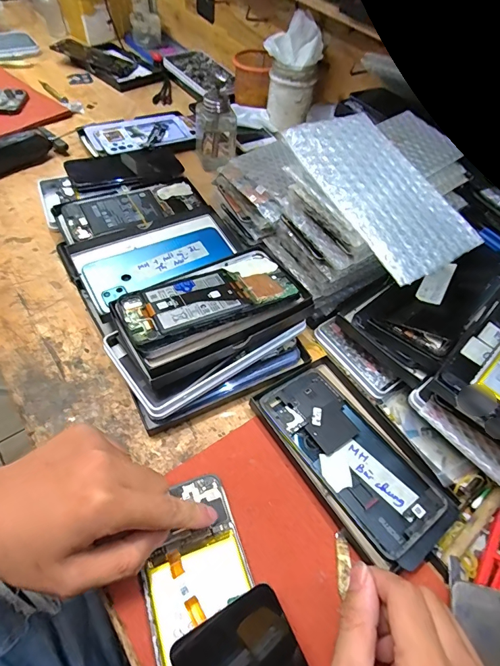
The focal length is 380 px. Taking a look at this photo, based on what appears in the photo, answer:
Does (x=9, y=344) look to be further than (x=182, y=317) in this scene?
Yes

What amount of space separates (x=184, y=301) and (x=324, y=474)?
19.5 cm

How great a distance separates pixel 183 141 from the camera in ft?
2.014

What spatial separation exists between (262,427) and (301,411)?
3.9 centimetres

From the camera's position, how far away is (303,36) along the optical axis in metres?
0.543

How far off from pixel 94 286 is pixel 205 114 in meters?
0.304

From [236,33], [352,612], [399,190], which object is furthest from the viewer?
[236,33]

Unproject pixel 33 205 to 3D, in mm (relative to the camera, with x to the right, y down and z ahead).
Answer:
(-287, -170, 510)

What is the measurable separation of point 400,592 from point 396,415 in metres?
0.175

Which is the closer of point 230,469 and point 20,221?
point 230,469

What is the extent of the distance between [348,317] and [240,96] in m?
0.484

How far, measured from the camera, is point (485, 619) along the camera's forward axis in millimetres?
266

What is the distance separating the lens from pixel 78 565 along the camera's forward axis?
0.748 ft

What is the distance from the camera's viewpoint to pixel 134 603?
0.265 meters

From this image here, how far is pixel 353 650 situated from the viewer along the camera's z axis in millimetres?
219

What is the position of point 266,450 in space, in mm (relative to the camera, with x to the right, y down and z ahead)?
(15, 104, 340)

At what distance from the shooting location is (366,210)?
308mm

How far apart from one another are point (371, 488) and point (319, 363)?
0.128 meters

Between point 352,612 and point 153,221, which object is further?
point 153,221

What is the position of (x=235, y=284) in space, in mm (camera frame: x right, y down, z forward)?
(-14, -48, 373)

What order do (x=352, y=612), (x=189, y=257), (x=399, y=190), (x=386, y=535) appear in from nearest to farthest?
(x=352, y=612) → (x=386, y=535) → (x=399, y=190) → (x=189, y=257)

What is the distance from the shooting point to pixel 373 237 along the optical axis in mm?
298

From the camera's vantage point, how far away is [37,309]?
1.341 feet
